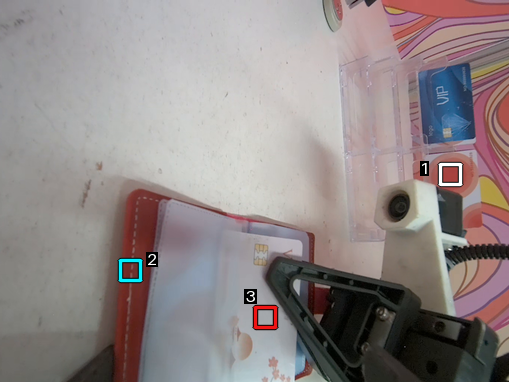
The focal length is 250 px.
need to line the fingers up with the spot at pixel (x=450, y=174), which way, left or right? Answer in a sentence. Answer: To bring the tool in line with the spot at pixel (x=450, y=174), nudge it right.
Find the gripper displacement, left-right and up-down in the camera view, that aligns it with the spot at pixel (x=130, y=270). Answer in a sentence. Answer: The end effector points straight at the spot at pixel (x=130, y=270) after shifting 4.1 centimeters to the left and 2.9 centimeters up.
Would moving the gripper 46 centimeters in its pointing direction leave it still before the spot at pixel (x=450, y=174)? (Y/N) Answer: N
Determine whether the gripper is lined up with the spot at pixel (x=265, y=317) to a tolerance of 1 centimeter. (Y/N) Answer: N
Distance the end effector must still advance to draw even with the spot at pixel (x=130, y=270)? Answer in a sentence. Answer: Projected onto the approach axis, the distance from the fingertips to the spot at pixel (x=130, y=270) comes to 1.5 centimeters.
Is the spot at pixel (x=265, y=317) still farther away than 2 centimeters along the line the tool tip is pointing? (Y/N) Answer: Y
